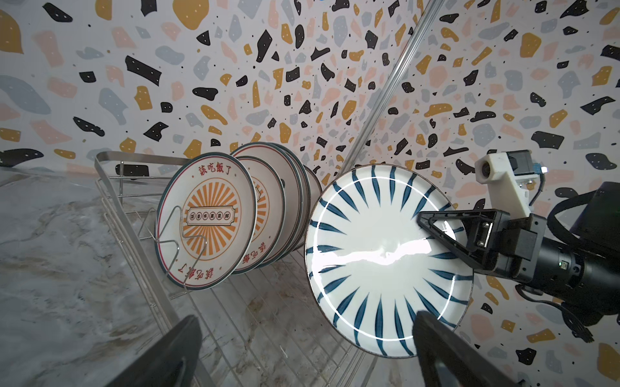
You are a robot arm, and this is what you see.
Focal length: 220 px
Locate the blue-striped round white plate located at [382, 272] first; is the dish rack located at [272, 342] on its left or right side in the image?
=> Left.
In the frame, which way do you look from the dish rack located at [272, 342] to find the blue-striped round white plate located at [382, 272]: down or up?
=> Up.
